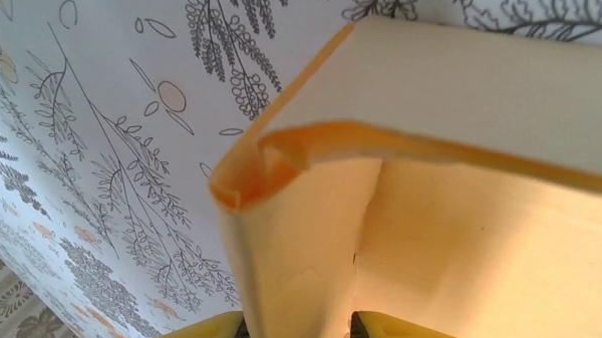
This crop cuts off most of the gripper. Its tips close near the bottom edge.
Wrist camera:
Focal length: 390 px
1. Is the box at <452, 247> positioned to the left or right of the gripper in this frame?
right
